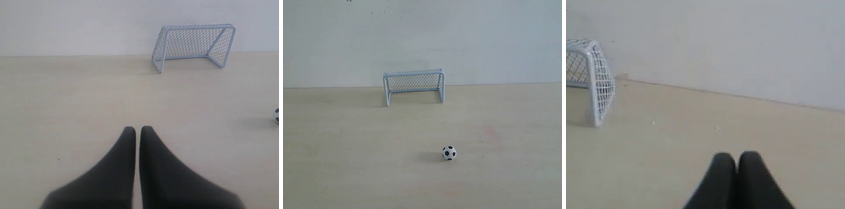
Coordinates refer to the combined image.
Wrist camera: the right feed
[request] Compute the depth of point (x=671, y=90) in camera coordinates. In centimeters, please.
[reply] 67.2 centimeters
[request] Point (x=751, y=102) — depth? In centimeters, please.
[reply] 65.5 centimeters
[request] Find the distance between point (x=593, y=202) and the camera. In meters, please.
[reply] 0.500 meters
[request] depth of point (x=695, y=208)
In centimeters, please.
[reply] 8.8 centimeters
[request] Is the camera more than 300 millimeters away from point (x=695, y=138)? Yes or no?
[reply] yes
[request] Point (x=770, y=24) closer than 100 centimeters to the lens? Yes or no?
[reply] yes
